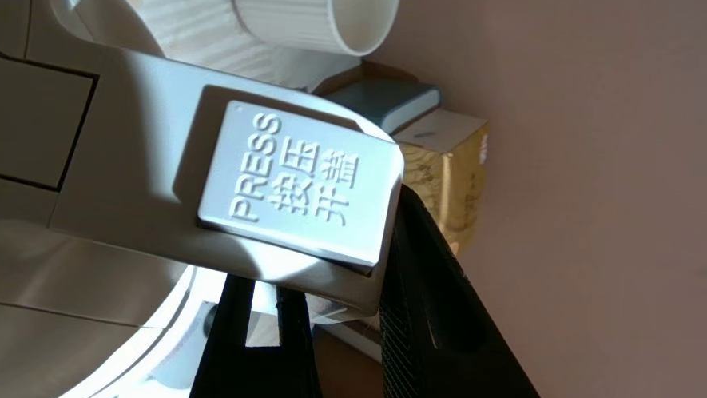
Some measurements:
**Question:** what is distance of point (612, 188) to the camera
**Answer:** 51.1cm.

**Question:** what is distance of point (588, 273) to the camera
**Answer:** 59.1cm.

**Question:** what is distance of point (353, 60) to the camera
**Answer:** 56.1cm.

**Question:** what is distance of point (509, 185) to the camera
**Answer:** 57.9cm.

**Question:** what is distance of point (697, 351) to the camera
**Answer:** 57.1cm.

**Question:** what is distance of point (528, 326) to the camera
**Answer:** 70.1cm.

